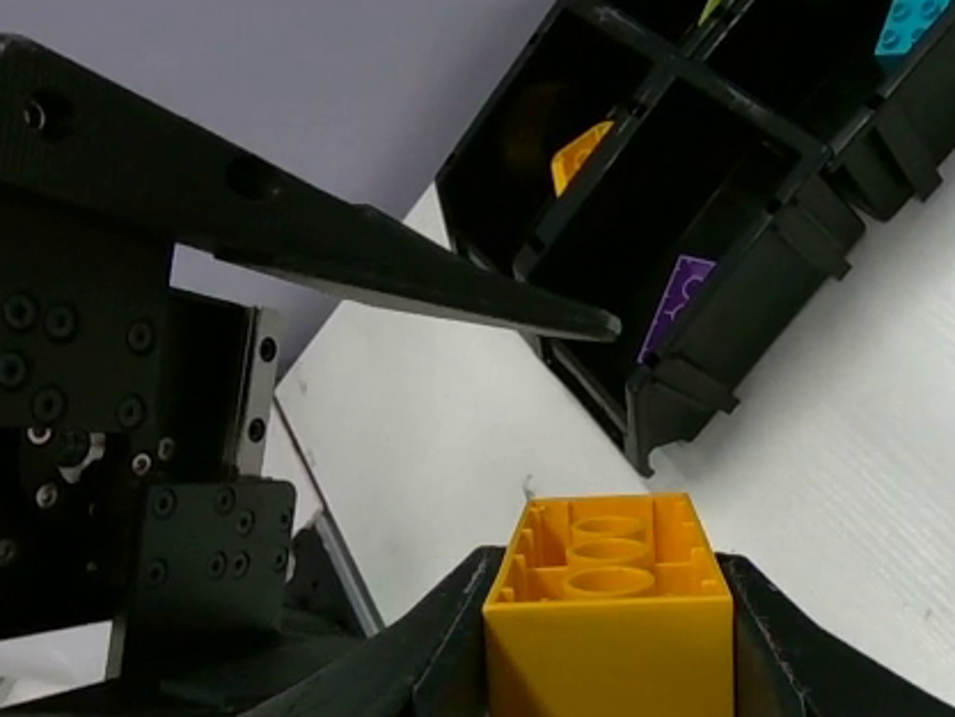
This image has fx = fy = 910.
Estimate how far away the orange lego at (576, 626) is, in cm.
11.4
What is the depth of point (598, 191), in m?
0.474
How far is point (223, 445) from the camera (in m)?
0.215
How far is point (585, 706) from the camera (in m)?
0.114
